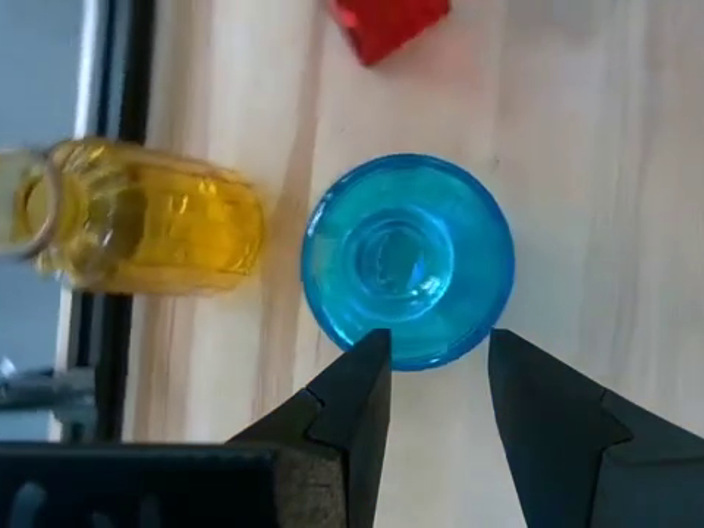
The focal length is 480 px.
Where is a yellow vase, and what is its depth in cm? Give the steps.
Pixel: (131, 219)
Endpoints: (101, 289), (125, 145)
Span in pixels = sqrt((125 - 101)^2 + (289 - 145)^2) = 146 px
Physical span: about 5.2 cm
Distance = focal length * physical span / span in pixels = 480 * 5.2 / 146 = 17.1 cm
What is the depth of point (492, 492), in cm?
22.3
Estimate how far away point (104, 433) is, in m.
0.25
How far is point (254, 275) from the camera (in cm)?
24.3
